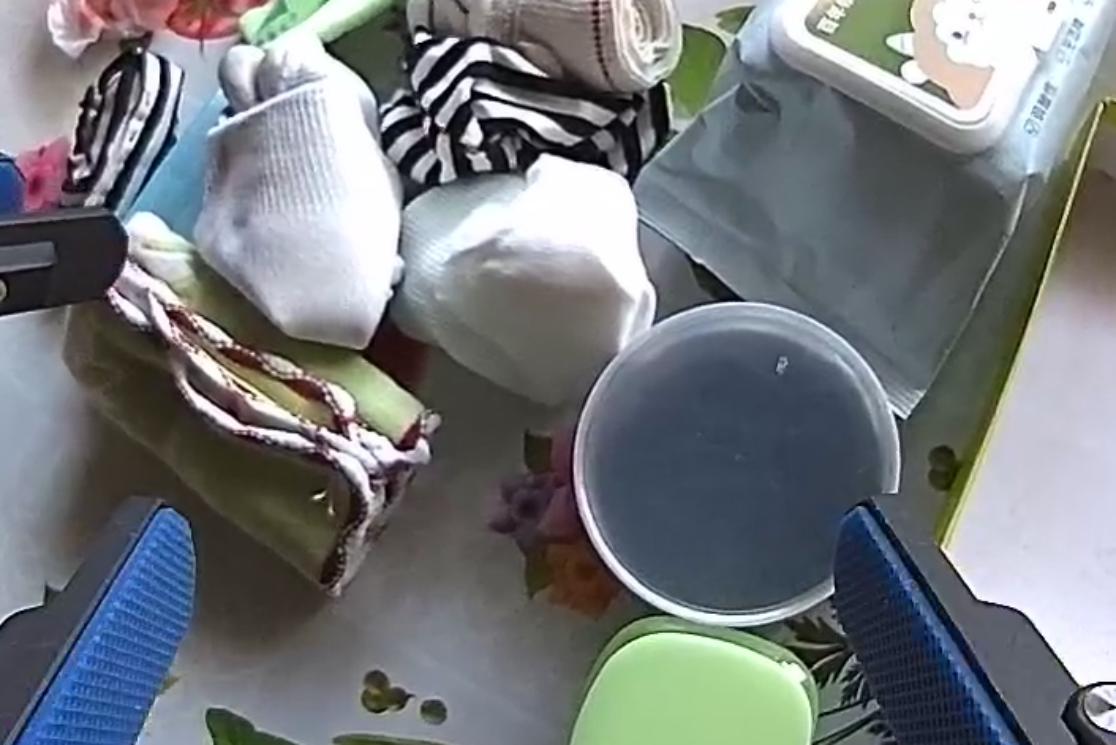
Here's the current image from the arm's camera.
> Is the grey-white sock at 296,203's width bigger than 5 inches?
nope
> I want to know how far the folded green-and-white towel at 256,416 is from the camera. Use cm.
24.2
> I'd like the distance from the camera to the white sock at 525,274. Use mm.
234
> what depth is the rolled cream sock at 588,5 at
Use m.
0.262
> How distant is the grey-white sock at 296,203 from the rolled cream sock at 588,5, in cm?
9.6
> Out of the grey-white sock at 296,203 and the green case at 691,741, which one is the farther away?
grey-white sock
